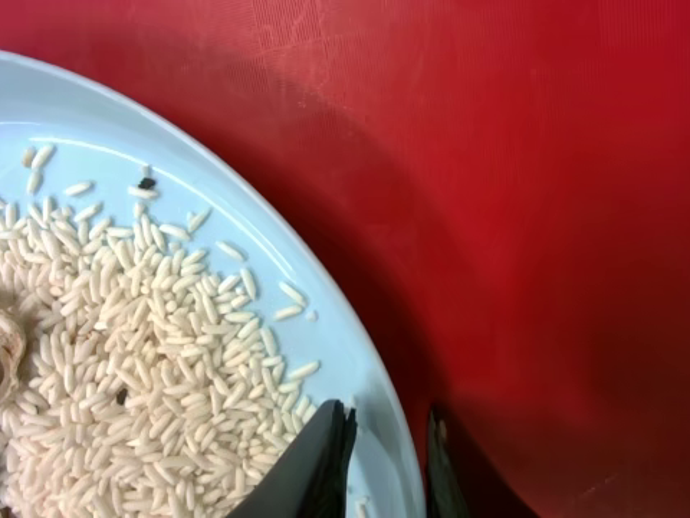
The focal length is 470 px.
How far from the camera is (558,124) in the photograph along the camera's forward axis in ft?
0.279

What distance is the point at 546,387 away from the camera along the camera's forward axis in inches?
3.78

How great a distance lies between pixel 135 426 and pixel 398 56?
99 millimetres

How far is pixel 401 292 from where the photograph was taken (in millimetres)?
99

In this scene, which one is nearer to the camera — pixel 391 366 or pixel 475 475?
pixel 475 475

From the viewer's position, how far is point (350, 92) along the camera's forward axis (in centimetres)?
9.4

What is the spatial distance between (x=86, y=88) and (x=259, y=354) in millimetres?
64

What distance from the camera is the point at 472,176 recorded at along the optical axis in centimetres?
9.1

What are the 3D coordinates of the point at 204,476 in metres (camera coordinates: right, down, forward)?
(-0.032, 0.050, 0.110)

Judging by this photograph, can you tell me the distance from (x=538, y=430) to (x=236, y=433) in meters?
0.068

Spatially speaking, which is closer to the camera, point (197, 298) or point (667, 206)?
point (667, 206)

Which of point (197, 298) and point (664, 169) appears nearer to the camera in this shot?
point (664, 169)

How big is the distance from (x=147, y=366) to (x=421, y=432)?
0.063 metres

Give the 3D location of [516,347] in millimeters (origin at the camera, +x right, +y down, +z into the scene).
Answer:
(36, 19, 96)

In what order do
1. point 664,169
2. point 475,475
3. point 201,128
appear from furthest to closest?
point 201,128 → point 664,169 → point 475,475

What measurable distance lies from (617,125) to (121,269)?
10.8 centimetres

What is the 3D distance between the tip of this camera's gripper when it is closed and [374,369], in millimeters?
11

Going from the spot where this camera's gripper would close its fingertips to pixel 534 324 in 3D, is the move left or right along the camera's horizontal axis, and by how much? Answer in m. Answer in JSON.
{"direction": "right", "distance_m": 0.031}

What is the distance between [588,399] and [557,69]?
6.7 cm

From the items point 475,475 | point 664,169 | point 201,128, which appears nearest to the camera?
point 475,475

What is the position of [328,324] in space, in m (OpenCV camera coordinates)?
(-0.003, 0.014, 0.102)

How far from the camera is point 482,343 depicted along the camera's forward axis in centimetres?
9.7

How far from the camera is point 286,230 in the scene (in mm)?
96

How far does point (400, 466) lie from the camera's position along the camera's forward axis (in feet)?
0.315

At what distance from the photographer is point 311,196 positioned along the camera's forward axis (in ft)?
0.327

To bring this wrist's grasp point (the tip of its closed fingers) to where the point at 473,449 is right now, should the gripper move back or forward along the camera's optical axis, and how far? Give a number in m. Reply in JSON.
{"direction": "back", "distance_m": 0.026}

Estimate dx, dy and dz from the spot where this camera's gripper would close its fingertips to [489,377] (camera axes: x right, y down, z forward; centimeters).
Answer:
(2.3, -0.8, 0.4)
